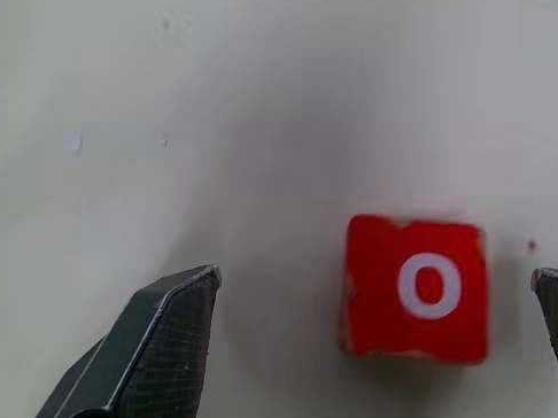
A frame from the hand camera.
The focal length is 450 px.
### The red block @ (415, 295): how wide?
0.03 m

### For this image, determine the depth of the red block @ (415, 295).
0.09 m

